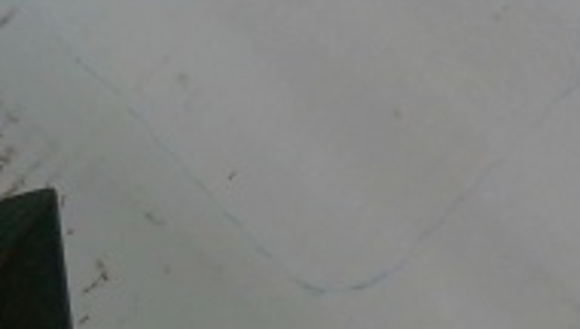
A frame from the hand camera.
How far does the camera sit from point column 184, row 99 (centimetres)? 29.1 centimetres.
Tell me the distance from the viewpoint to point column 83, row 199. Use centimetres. 29.0 centimetres.
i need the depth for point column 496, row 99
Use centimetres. 28.0 centimetres.
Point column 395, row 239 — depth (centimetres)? 27.7 centimetres.
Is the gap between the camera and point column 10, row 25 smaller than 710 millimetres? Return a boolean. True
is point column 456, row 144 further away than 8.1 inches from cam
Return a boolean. True
